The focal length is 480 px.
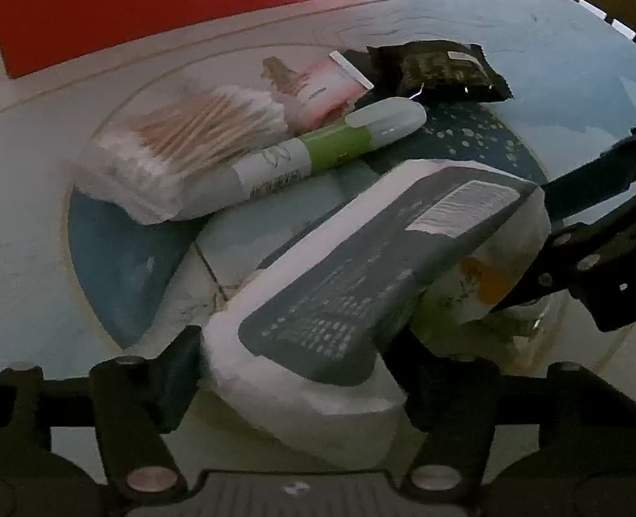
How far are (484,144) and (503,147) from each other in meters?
0.01

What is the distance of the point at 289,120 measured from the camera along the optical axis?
0.728 ft

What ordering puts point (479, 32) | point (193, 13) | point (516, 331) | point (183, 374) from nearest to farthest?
point (183, 374) → point (516, 331) → point (193, 13) → point (479, 32)

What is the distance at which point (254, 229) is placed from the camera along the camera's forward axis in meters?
0.20

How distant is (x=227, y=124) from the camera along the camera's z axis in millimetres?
202

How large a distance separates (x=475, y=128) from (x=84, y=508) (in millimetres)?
267

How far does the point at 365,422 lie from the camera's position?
103 mm

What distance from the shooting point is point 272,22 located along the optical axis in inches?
12.15

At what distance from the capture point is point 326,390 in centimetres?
10.3

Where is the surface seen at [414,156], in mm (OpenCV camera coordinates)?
(50, -52, 242)

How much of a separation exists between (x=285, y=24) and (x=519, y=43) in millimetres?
193

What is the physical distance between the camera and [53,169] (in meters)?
0.21

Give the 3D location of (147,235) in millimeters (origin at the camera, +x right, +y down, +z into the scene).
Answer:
(-71, -9, 194)

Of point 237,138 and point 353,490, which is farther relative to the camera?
point 237,138

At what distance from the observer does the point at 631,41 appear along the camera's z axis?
0.41 metres

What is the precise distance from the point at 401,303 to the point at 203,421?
0.09 m

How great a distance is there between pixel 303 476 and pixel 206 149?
15.7 cm

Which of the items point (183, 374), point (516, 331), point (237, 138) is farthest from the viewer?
point (237, 138)

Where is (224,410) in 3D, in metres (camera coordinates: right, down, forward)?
(-0.031, 0.052, 0.156)

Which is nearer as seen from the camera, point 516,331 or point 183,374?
point 183,374

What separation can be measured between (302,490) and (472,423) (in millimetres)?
32

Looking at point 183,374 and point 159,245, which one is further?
point 159,245

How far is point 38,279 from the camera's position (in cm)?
17.5
